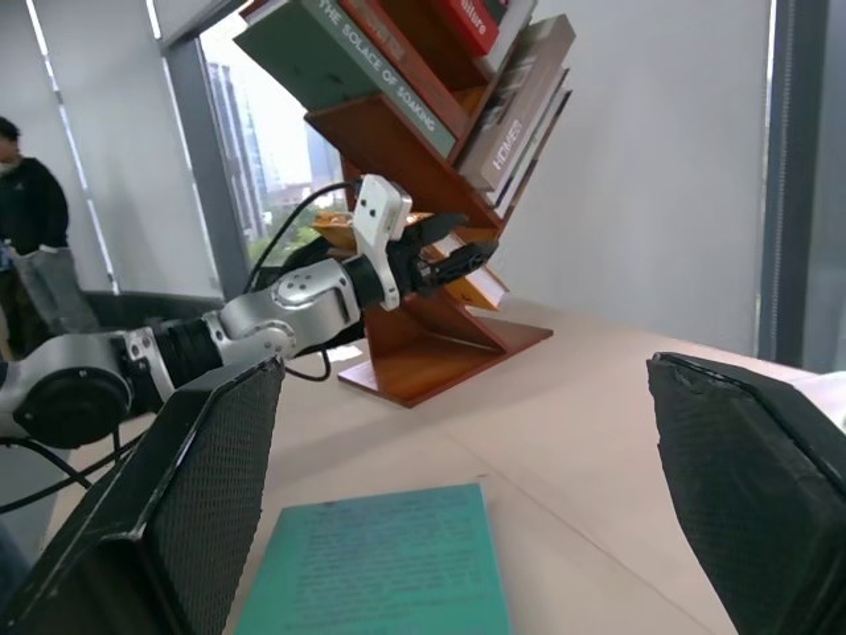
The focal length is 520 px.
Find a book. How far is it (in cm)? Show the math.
Pixel: (401, 562)
Edges: (265, 559), (496, 559)
Size in the image = 496 - 265 = 231 px
Physical size ~ 15.8 cm
Depth = focal length * physical size / size in the image = 520 * 15.8 / 231 = 35.6 cm
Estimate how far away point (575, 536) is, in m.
0.37
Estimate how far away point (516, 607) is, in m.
0.32
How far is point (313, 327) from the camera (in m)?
0.41
